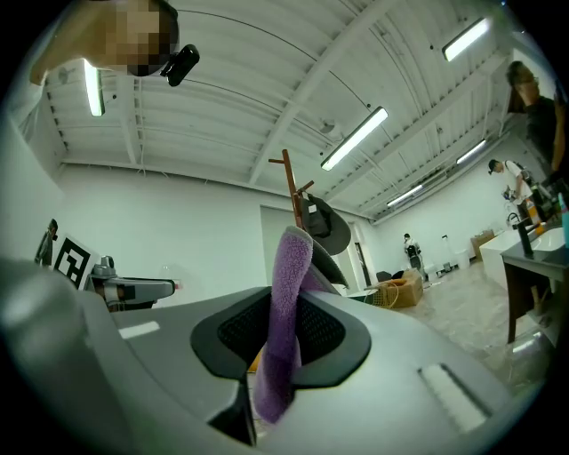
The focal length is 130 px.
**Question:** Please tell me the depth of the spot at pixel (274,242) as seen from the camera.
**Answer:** 2.20 m

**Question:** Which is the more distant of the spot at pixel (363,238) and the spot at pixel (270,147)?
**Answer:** the spot at pixel (363,238)

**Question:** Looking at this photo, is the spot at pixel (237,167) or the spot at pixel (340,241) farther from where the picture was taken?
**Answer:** the spot at pixel (237,167)

